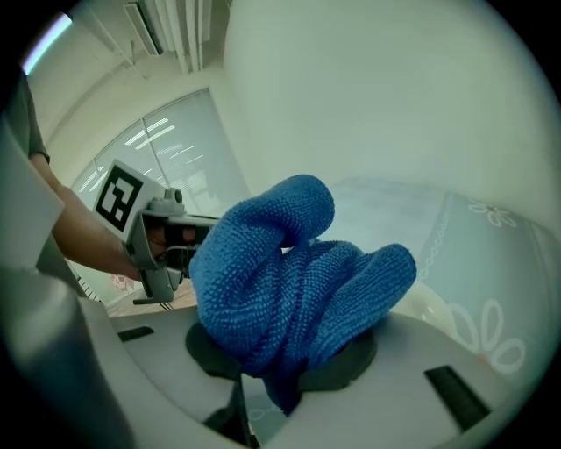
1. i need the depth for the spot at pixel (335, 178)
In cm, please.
about 67.3 centimetres
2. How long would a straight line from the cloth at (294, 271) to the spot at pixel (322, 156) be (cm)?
about 76.7 centimetres
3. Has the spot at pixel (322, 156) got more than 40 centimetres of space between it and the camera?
yes
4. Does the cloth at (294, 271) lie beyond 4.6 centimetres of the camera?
yes
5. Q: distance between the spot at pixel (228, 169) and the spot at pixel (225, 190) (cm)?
about 32.8 centimetres
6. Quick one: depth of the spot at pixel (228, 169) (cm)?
about 185.5 centimetres
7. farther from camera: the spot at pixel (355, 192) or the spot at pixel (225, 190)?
the spot at pixel (225, 190)
